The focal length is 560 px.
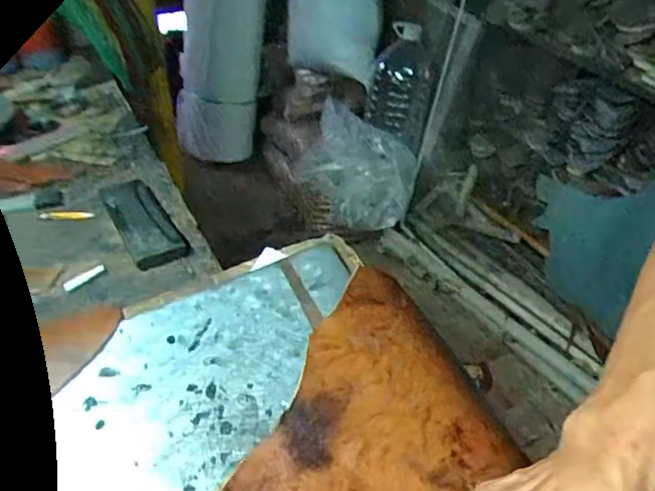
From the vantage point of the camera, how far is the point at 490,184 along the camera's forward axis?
5.640 feet

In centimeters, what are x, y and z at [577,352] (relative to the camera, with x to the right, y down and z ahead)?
(66.7, 28.6, 150.7)

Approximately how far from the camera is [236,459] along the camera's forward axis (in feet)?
1.289

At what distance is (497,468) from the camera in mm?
377

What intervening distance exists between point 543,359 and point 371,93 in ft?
3.077

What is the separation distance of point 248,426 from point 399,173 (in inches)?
52.71

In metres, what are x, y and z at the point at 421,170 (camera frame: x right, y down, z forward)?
(0.292, -0.234, 1.761)

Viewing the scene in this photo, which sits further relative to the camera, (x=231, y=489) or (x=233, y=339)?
(x=233, y=339)

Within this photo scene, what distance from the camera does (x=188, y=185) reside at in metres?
1.935

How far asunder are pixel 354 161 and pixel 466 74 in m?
0.426

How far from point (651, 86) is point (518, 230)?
0.565 m

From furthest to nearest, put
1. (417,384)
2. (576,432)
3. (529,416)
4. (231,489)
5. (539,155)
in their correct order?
(539,155), (529,416), (417,384), (231,489), (576,432)

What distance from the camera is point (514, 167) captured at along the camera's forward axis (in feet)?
5.503

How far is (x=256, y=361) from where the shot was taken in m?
0.446

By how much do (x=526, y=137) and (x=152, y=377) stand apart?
144.3 cm

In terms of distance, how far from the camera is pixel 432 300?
1698 mm

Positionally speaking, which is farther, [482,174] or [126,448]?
[482,174]

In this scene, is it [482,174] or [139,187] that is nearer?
[139,187]

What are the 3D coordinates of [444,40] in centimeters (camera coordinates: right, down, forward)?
(35.1, -61.6, 169.6)

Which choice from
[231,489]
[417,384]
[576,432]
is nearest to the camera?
[576,432]

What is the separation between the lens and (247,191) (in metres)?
1.954

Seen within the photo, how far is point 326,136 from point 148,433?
4.755ft

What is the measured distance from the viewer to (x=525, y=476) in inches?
11.94
